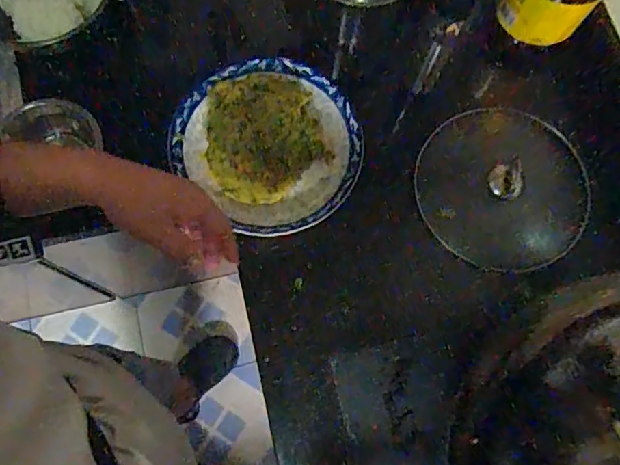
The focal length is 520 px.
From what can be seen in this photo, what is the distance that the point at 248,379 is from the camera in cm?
141.1

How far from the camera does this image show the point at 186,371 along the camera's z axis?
4.619 ft

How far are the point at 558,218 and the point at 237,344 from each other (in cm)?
94.2

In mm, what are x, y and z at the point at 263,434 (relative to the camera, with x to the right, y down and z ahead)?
(-123, 531, 1368)

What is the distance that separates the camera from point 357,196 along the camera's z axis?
28.07 inches

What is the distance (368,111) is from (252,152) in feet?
0.568

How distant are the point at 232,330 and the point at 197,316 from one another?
0.345 ft

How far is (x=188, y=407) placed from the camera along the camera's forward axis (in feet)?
4.546

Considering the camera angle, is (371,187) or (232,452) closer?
(371,187)

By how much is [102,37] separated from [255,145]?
1.094ft

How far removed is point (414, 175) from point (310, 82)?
0.202m

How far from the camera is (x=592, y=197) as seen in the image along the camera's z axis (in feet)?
2.343

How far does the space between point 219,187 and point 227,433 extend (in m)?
0.890

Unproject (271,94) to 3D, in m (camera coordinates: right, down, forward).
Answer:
(-0.055, -0.194, 0.735)

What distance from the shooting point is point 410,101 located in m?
0.729

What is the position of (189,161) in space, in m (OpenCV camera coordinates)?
(-0.170, -0.100, 0.728)

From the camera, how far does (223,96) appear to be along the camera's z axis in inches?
28.75

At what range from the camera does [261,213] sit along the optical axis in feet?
2.330

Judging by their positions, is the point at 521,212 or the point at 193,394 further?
the point at 193,394

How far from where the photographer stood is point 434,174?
0.725 meters

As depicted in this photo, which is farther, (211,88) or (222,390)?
(222,390)
